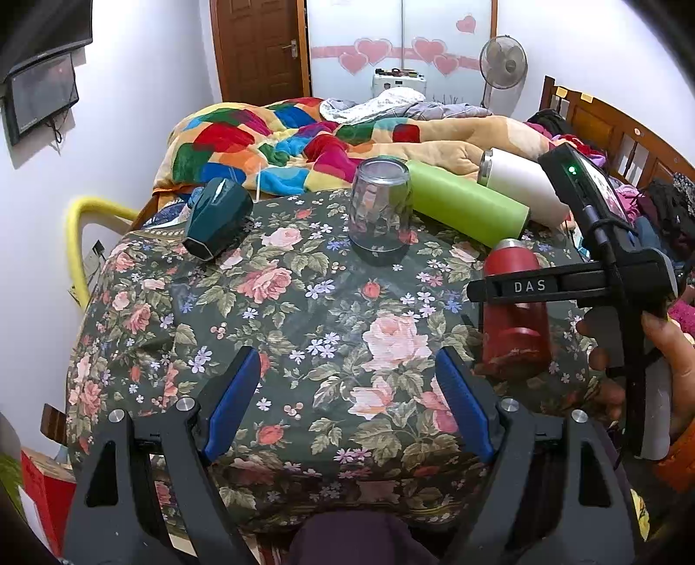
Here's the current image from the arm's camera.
(1) Guess how far the point at column 332, row 173 is from the lens.
Solution: ~0.550 meters
(2) Which sits further from the lens, the point at column 537, row 224 or the point at column 395, row 183?
Solution: The point at column 537, row 224
(3) dist the point at column 195, row 298 to the point at column 332, row 173?
Solution: ~0.405 meters
(4) Is the point at column 345, row 65 more than 0.7 meters from where the picture was taken?
Solution: Yes
